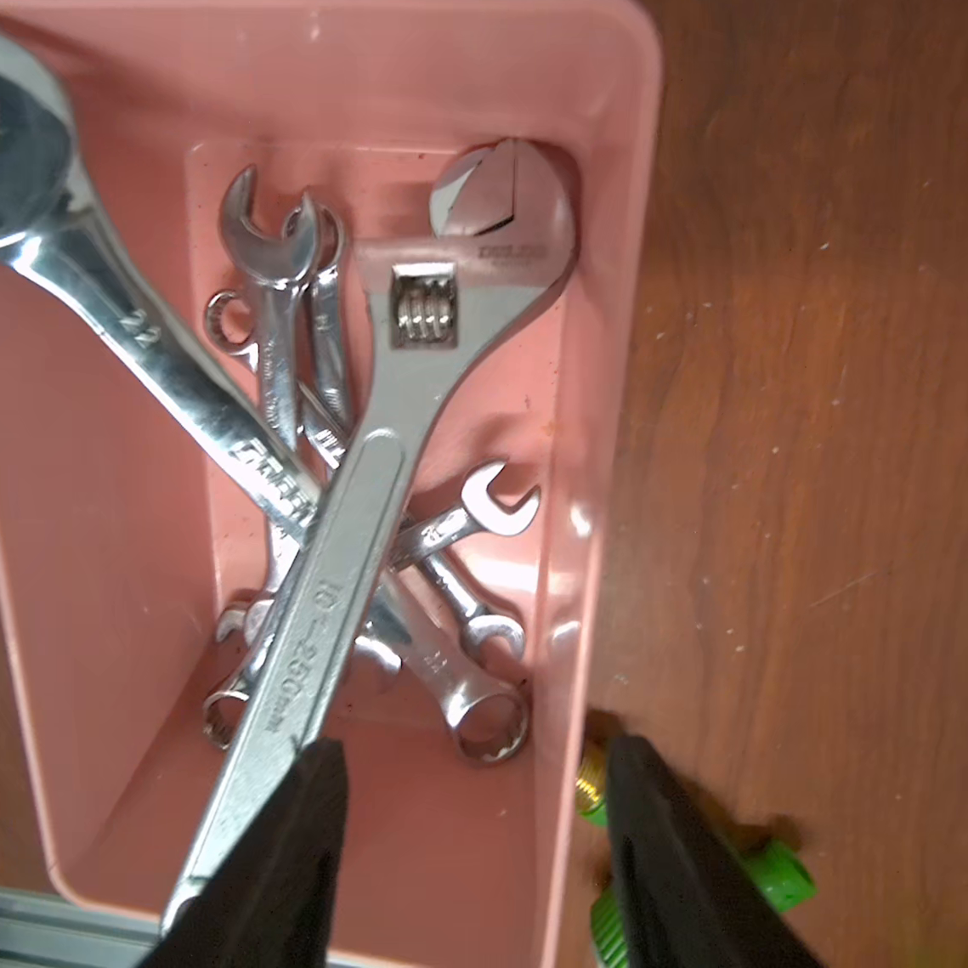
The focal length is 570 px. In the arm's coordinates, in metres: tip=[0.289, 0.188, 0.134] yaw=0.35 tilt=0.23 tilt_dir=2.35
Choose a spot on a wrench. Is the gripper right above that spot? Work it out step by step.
Wrench: pixel (459, 290)
Where the gripper would land: (522, 518)
Gap right in the image ≈ -0.017 m
Gap up in the image ≈ 0.073 m
Image right, in the arm's axes = (cos(yaw), sin(yaw)) = (cos(0.35), sin(0.35)) = (0.939, 0.343)
Image up, in the arm's axes = (-sin(yaw), cos(yaw)) = (-0.343, 0.939)
Move = gap right * image right + gap up * image up = -0.017 * (0.939, 0.343) + 0.073 * (-0.343, 0.939) = (-0.041, 0.063) m
Target = tip + move = (0.289, 0.188) + (-0.041, 0.063) = (0.248, 0.251) m
Distance to move = sqrt((-0.041)^2 + 0.063^2) = 0.075 m
Lined up (within 0.02 m)? 0.075 >= 0.02, so no
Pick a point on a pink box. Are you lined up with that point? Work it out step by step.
Pink box: pixel (346, 87)
Where the gripper would land: (522, 518)
Gap right in the image ≈ -0.045 m
Gap up in the image ≈ 0.119 m
Image right, in the arm's axes = (cos(yaw), sin(yaw)) = (cos(0.35), sin(0.35)) = (0.939, 0.343)
Image up, in the arm's axes = (-sin(yaw), cos(yaw)) = (-0.343, 0.939)
Move = gap right * image right + gap up * image up = -0.045 * (0.939, 0.343) + 0.119 * (-0.343, 0.939) = (-0.083, 0.096) m
Target = tip + move = (0.289, 0.188) + (-0.083, 0.096) = (0.206, 0.284) m
Distance to move = sqrt((-0.083)^2 + 0.096^2) = 0.127 m
Lined up (within 0.02 m)? 0.127 >= 0.02, so no
